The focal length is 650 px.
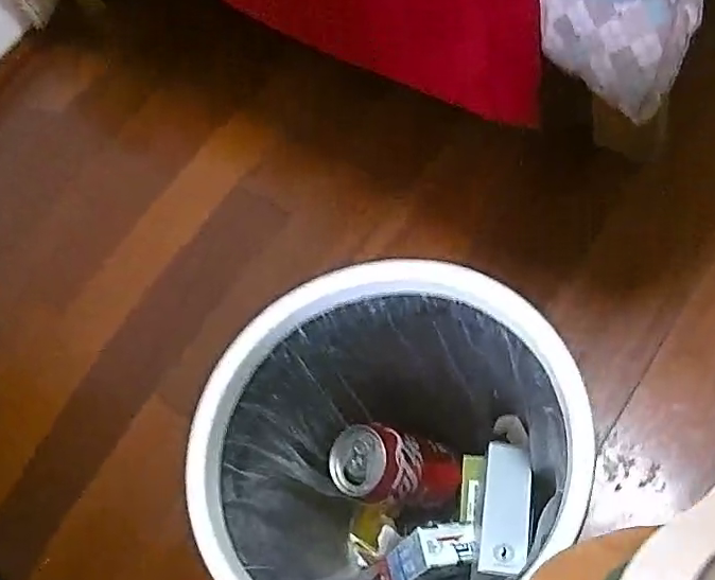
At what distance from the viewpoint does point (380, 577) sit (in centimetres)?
48.7

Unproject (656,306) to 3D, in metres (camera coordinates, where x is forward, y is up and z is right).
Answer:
(0.644, -0.010, 0.314)

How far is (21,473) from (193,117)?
61.6 centimetres

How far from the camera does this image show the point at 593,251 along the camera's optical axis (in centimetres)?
70.1

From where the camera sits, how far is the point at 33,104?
1302 mm

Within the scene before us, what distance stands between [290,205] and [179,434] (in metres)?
0.331

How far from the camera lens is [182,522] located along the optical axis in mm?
682

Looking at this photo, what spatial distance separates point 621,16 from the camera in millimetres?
497

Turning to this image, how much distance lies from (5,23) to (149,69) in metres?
0.592

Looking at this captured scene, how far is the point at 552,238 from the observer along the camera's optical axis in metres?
0.725

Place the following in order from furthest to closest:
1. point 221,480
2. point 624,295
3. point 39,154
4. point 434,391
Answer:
1. point 39,154
2. point 624,295
3. point 434,391
4. point 221,480

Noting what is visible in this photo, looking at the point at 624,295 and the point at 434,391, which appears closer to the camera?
the point at 434,391

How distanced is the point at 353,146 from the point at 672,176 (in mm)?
421

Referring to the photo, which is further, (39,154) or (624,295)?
(39,154)

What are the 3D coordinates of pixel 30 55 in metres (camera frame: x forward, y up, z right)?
(1.448, 0.625, -0.834)

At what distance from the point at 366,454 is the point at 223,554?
0.152m

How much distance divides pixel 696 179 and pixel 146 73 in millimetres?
982

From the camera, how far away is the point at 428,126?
87.4 cm

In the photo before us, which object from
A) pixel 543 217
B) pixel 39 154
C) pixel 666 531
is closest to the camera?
pixel 666 531

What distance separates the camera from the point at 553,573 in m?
0.230

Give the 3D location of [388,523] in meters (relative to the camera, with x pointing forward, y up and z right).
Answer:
(0.531, -0.197, 0.025)

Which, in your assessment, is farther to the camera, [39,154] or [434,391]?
[39,154]

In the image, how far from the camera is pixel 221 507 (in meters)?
0.391
